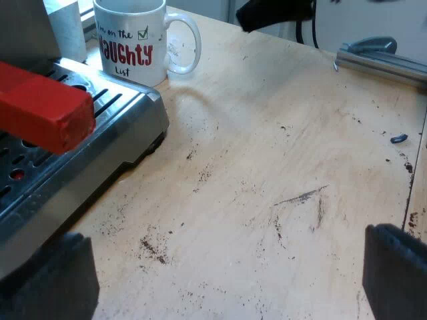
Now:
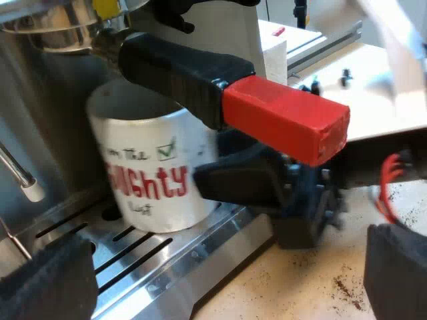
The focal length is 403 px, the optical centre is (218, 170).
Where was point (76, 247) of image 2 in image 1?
on the gripper
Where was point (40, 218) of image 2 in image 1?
out of view
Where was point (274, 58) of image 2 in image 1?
[66, 21]
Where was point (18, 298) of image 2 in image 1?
on the gripper
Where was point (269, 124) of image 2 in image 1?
[9, 115]
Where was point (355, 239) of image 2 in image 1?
[159, 199]
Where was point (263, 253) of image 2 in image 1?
[70, 229]
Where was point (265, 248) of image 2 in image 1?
[72, 223]
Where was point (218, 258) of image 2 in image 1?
[13, 245]
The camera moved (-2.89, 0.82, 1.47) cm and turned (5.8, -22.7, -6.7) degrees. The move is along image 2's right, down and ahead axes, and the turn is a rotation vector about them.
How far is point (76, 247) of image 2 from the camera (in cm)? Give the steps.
In image 1: it moves with the camera, so can't triangulate
Depth ≈ 10.8 cm
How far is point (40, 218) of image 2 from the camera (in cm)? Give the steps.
In image 1: out of view, so can't triangulate
Depth ≈ 31.2 cm
